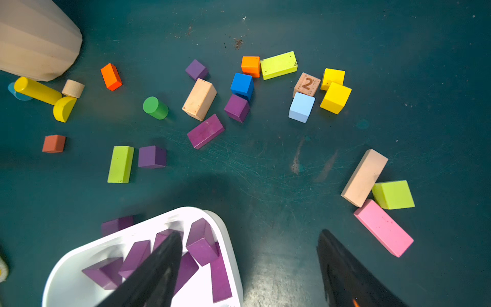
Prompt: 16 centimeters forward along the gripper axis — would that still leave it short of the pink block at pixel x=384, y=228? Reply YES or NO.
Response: NO

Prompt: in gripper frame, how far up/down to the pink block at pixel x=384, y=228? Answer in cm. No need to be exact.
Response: 10 centimeters down

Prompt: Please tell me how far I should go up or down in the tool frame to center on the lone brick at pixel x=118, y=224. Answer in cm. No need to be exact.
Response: 13 centimeters down

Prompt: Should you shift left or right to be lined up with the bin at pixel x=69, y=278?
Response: left

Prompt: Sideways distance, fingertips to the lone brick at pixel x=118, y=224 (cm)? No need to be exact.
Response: 20 centimeters to the left

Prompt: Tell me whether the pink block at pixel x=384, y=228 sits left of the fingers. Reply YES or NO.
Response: NO

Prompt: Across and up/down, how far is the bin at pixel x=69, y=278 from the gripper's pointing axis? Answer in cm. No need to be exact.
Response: 24 centimeters to the left, then 17 centimeters down

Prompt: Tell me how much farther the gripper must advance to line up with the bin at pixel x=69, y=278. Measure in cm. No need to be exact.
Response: about 7 centimeters

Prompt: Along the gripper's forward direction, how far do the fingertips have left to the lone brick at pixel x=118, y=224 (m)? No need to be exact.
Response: about 0.12 meters

